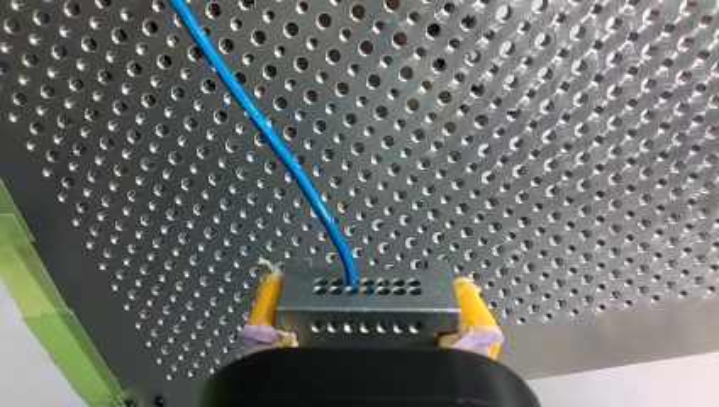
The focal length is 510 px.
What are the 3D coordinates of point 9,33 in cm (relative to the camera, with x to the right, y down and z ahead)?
(-21.0, -11.0, 30.3)

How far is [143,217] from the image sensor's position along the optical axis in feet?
1.205

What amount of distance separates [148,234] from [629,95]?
0.336m

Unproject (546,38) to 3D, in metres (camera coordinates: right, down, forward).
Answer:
(0.107, -0.104, 0.297)

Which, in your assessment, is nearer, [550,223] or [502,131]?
[502,131]

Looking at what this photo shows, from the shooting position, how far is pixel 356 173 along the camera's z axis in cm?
34.3

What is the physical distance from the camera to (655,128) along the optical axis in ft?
1.058

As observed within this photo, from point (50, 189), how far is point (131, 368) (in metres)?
0.175

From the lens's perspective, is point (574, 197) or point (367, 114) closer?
point (367, 114)

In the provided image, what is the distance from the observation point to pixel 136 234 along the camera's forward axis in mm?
374

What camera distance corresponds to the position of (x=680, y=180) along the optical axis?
34.0 cm

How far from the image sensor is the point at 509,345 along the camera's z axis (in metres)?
0.418

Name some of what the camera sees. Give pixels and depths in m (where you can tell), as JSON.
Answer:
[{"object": "perforated table", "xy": [551, 128], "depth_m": 0.324}, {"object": "metal connector", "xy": [365, 287]}, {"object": "blue cable", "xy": [258, 117]}]

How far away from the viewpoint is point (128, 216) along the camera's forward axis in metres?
0.365

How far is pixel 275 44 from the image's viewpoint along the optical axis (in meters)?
0.303

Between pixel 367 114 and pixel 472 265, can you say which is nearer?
pixel 367 114

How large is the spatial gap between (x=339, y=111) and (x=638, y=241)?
23.1cm

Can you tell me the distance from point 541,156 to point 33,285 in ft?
1.282
